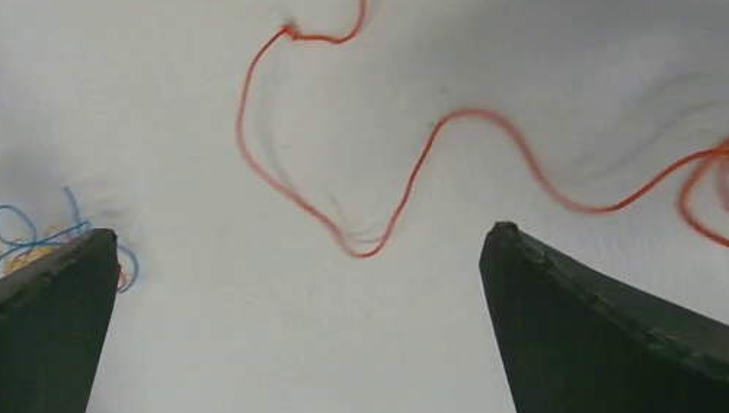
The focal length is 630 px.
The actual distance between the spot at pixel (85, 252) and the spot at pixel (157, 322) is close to 35 centimeters.
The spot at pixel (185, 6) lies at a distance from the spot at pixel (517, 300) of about 26 centimeters.
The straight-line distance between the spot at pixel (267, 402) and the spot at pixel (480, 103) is 25 centimeters.
